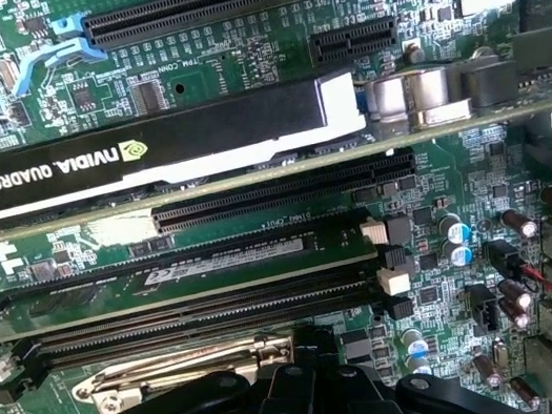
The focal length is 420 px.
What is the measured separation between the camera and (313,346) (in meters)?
0.133

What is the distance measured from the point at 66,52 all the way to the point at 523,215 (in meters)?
0.155

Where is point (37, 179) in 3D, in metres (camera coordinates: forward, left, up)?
(0.072, 0.042, 0.005)

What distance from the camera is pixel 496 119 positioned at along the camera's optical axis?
0.224 feet

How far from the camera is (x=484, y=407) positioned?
8.8 centimetres

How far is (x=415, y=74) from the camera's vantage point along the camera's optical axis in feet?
0.269

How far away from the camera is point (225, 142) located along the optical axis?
0.071m

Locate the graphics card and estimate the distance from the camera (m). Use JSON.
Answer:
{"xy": [144, 154], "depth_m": 0.071}

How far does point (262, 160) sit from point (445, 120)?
0.104 feet

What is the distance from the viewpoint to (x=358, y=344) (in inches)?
6.25

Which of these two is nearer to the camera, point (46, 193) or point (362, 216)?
point (46, 193)

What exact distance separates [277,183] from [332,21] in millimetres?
54

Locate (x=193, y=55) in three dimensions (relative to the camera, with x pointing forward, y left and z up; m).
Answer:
(0.132, 0.026, 0.048)

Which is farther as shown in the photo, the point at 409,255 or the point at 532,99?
the point at 409,255

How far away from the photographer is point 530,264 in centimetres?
15.7

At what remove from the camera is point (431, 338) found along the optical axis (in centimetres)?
16.6

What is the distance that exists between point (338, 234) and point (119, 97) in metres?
0.084

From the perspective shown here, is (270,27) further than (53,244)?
No
